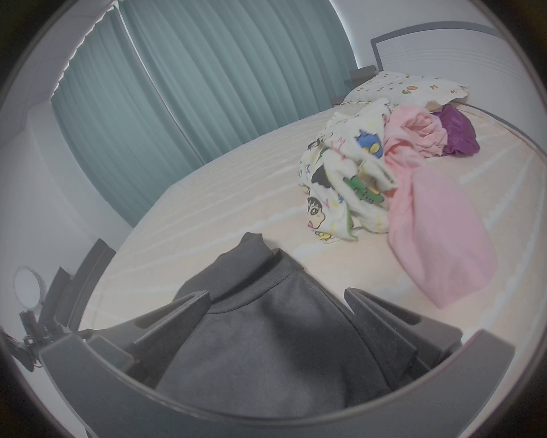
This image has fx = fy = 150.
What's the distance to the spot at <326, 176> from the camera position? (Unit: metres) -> 0.176
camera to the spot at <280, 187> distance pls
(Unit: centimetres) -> 30.2
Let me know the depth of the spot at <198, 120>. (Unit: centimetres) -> 109.4
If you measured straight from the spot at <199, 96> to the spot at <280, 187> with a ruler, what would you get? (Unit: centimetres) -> 136.0
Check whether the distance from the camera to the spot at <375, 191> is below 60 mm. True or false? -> False
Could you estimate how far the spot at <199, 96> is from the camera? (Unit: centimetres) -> 96.2
